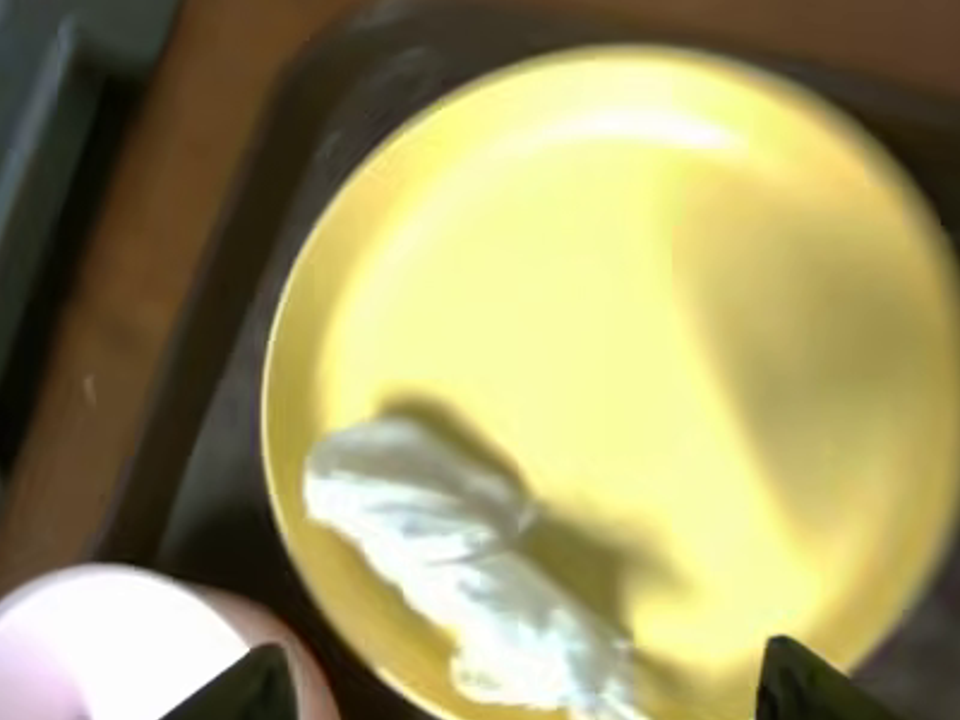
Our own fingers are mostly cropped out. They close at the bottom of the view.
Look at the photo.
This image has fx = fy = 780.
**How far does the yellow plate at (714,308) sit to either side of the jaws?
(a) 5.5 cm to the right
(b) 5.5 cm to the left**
a

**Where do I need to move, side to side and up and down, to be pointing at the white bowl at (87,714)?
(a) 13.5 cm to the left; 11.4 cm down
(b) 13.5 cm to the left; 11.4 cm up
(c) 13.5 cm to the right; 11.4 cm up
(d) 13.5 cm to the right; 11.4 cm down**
a

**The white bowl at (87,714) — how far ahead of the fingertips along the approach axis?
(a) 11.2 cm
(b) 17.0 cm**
a

